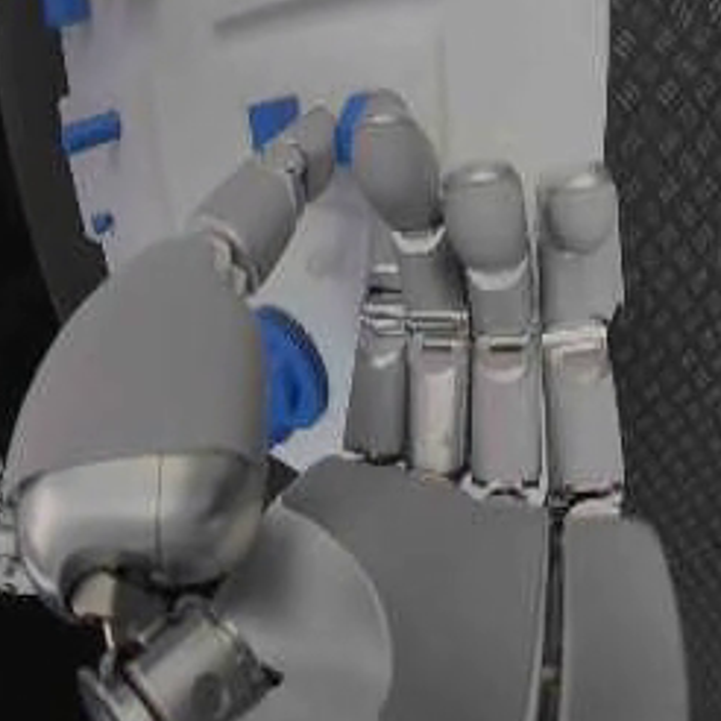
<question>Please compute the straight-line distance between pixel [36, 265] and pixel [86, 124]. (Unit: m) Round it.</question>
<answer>About 0.56 m apart.</answer>
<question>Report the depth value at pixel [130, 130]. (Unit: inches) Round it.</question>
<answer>Somewhere near 8 in.</answer>
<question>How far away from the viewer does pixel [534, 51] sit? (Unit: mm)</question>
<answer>About 94 mm from the camera.</answer>
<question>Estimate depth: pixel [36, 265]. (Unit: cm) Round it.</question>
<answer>About 56 cm.</answer>
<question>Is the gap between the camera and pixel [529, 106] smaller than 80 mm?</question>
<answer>No.</answer>
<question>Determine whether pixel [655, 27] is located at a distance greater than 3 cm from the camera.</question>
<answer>Yes.</answer>
